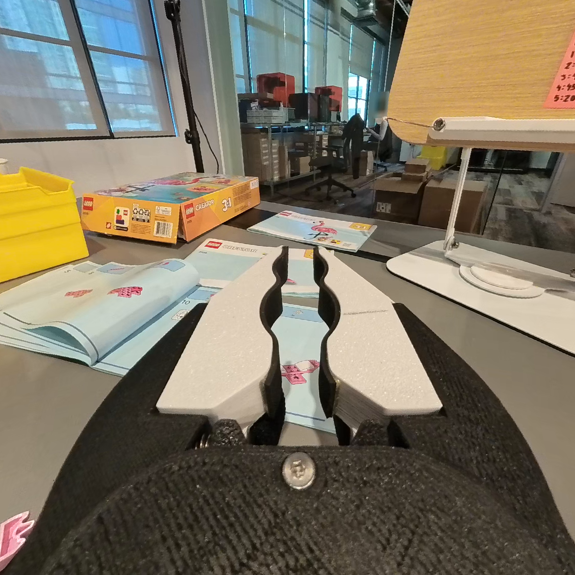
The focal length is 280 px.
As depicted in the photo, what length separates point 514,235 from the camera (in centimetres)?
234.4

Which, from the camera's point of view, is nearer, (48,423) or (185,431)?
(185,431)

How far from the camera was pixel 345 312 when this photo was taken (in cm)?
9.1

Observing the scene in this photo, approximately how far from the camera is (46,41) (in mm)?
2222

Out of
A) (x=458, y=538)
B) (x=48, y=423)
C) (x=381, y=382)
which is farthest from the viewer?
(x=48, y=423)

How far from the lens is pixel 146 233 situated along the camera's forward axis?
438mm

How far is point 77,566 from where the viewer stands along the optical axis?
0.143 feet

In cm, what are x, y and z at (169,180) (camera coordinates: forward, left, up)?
(56.7, 23.3, 21.3)

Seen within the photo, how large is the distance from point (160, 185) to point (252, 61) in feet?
14.573

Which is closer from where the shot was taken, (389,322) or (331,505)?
(331,505)

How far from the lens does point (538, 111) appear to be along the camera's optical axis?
23.7 centimetres

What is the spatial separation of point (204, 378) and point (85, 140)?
3.298 meters

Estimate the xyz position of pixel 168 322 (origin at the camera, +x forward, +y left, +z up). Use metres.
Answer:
(0.273, 0.110, -0.033)

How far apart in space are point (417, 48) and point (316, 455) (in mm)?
409

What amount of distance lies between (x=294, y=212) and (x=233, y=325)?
53.0 cm

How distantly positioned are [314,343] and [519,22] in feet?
1.140

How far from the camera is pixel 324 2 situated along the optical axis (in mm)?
4619

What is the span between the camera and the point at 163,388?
0.235ft

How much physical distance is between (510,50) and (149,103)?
11.756 feet

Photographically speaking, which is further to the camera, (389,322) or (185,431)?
(389,322)

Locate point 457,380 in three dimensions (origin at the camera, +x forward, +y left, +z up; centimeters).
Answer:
(6.9, -4.2, -2.3)

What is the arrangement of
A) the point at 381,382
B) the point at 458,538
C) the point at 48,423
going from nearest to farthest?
1. the point at 458,538
2. the point at 381,382
3. the point at 48,423

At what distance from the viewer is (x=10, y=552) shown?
0.416 ft
